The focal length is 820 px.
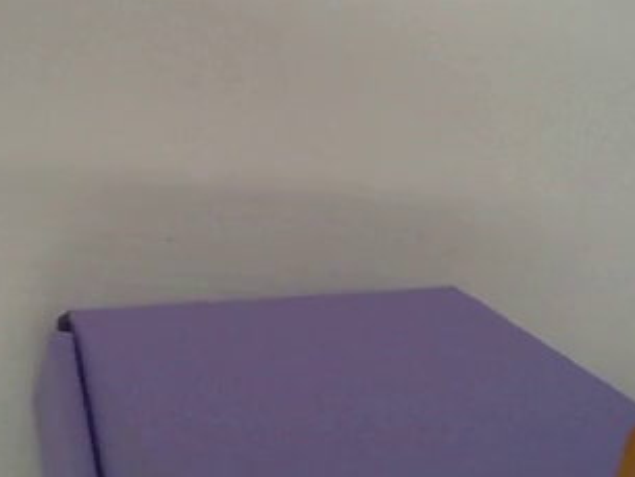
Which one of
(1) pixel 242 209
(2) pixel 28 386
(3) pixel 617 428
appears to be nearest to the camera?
(3) pixel 617 428

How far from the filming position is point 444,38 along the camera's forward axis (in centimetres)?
34.3

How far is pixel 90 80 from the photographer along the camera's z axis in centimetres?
27.0

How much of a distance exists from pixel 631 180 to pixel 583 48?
0.062 metres

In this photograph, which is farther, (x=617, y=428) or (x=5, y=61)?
(x=5, y=61)

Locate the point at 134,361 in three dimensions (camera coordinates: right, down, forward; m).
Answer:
(-0.048, 0.032, 0.212)

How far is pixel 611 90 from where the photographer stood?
1.257 ft

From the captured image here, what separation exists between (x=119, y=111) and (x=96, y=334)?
0.277 feet

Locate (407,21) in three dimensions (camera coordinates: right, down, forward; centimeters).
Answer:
(3.6, -8.9, 33.5)

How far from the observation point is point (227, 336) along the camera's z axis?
0.237 m

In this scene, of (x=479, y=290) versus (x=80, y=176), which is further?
(x=479, y=290)

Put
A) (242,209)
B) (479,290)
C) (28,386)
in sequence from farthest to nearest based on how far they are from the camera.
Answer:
(479,290) > (242,209) > (28,386)

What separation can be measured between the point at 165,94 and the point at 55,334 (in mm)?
92

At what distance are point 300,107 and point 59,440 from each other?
0.151m

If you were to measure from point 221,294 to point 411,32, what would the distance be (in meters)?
0.136

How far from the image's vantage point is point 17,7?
0.854 feet

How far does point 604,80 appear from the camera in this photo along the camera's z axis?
0.382 m

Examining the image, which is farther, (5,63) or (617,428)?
(5,63)

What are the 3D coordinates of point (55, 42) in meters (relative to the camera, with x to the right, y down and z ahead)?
(-0.089, -0.067, 0.265)

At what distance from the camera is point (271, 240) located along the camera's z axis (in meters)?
0.296

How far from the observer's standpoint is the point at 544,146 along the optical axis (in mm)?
361

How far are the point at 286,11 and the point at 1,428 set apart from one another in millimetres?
180

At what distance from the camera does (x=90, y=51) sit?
0.271 meters
